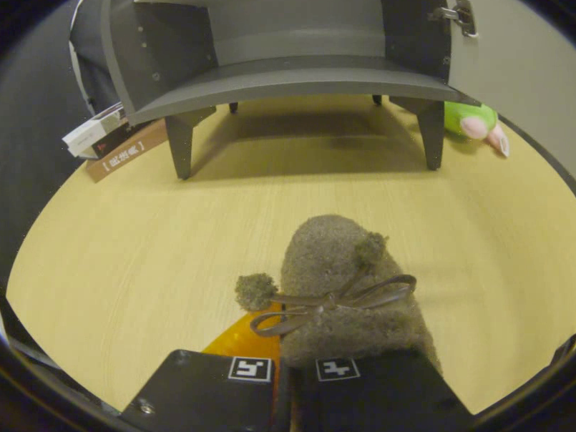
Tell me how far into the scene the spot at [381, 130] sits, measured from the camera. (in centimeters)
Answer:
35.7 cm
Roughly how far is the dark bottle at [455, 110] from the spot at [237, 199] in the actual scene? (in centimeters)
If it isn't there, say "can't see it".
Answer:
can't see it
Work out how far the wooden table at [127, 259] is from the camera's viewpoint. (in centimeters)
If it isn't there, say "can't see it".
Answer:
21.8 cm
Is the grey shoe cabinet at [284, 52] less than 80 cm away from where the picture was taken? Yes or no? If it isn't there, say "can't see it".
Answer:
yes
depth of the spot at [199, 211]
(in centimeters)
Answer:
26.2 cm
